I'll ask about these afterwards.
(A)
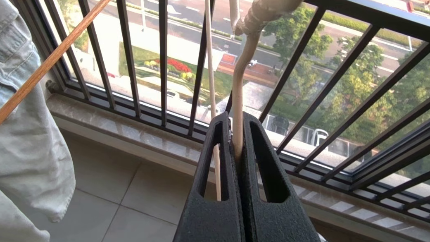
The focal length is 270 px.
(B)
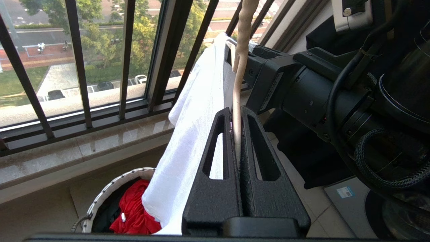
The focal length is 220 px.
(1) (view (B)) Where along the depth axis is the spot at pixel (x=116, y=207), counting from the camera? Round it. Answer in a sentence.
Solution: The distance from the camera to the spot at pixel (x=116, y=207) is 0.6 metres.
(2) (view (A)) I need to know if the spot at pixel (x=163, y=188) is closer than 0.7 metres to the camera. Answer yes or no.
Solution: No.
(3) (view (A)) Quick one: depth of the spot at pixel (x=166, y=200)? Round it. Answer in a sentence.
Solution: The estimated depth of the spot at pixel (x=166, y=200) from the camera is 1.4 metres.
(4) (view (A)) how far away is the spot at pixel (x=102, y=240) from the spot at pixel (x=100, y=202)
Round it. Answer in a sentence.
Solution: The 3D distance between the spot at pixel (x=100, y=202) and the spot at pixel (x=102, y=240) comes to 0.2 metres.
